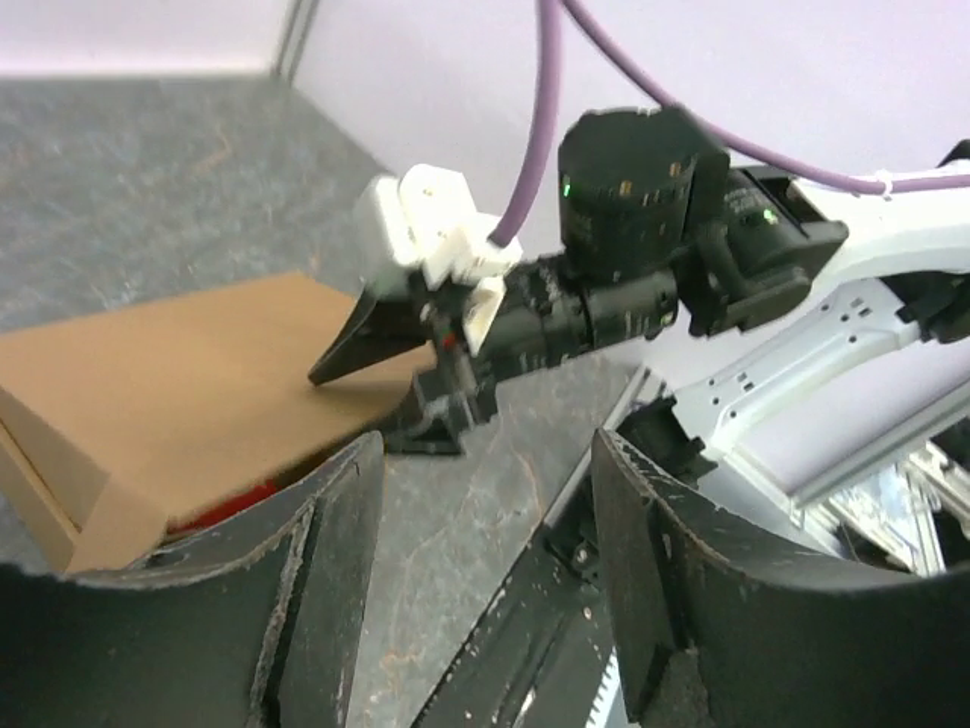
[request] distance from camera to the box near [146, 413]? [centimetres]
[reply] 30.8cm
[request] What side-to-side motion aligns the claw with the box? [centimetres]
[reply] Left: 17.9cm
